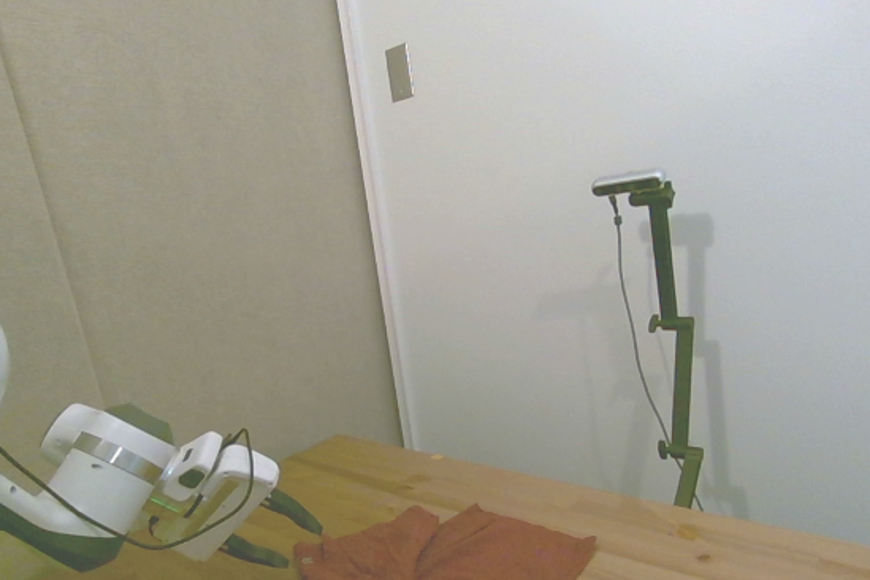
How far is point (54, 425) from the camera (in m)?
0.715
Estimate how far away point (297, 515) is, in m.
0.832
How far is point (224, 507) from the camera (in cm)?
80.4
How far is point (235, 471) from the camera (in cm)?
76.3
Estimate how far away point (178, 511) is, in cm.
77.1
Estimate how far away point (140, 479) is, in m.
0.671
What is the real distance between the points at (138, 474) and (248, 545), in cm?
24.5
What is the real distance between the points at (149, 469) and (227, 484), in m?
0.122
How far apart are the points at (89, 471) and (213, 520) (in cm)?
20.8
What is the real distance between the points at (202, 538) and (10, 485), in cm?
30.3
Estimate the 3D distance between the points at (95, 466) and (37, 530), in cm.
7.9
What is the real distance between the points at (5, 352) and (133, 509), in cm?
22.6
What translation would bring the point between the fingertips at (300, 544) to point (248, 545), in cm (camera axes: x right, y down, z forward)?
-7.1, -0.1, -1.0
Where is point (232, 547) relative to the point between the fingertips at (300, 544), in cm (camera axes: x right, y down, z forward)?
-9.1, -0.1, -1.7
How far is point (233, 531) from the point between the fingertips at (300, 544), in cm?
9.4
